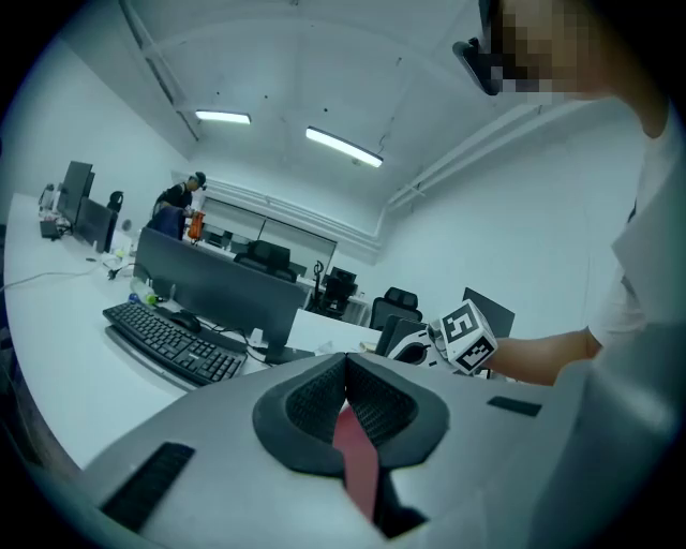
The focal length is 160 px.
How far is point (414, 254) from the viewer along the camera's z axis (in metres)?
2.485

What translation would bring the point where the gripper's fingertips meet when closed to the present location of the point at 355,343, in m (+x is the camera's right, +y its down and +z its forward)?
(0.057, 0.340, 0.758)

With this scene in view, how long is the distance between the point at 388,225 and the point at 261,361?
3.764 meters

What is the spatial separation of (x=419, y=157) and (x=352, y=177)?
1.618 meters

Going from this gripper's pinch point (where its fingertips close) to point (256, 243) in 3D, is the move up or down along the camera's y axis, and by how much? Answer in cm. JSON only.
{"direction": "up", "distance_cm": 29.4}

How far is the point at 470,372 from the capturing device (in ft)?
0.619

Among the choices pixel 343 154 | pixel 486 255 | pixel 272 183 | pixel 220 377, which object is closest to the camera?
pixel 220 377

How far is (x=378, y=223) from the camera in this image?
10.652 ft

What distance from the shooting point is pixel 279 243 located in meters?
3.601

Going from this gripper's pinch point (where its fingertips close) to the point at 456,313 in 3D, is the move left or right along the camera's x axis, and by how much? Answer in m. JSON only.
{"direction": "right", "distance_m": 0.173}

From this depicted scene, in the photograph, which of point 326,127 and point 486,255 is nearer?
point 486,255

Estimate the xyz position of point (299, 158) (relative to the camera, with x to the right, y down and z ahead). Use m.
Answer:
(-1.001, -2.638, 3.143)

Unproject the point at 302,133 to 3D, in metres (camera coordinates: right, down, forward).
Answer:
(-0.770, -2.654, 2.429)

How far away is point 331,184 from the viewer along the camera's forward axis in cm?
336.8

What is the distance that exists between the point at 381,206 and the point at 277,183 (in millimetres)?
2418

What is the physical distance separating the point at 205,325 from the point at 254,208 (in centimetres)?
379.4

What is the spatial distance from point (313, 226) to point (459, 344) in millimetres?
3608

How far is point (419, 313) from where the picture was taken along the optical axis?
1.540 metres

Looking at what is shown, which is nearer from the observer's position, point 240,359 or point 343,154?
point 240,359

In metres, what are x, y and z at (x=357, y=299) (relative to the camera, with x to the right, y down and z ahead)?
(0.282, 0.524, 3.272)

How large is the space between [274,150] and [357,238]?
2.805 meters

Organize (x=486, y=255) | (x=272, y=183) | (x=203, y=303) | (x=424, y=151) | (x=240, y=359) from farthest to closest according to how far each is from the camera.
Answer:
(x=272, y=183), (x=424, y=151), (x=486, y=255), (x=203, y=303), (x=240, y=359)

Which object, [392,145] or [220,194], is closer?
[392,145]

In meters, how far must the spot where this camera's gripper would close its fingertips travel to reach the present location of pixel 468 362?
0.202

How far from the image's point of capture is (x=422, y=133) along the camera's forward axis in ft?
5.881

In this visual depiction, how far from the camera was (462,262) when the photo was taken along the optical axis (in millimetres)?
1554

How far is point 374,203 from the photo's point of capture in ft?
11.654
